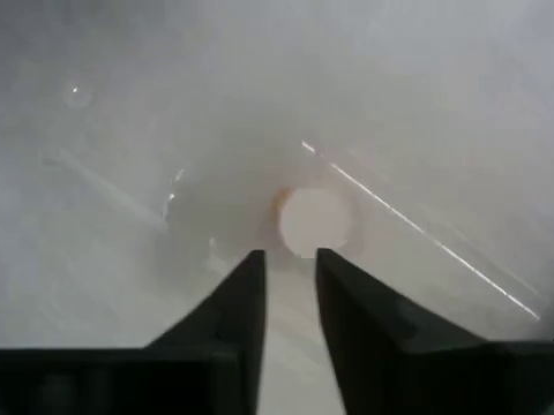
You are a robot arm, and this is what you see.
distance from camera to the amber-orange bottle at pixel column 316, row 223 in millimetres?
=> 138
depth of the surface at column 136, row 197
Measure in millimetres.
=> 194
Is the surface at column 443, row 110 at less than 480 mm from the camera? Yes or no?
=> yes
What's the camera's distance to the surface at column 472, row 257 in millimetres?
=> 201
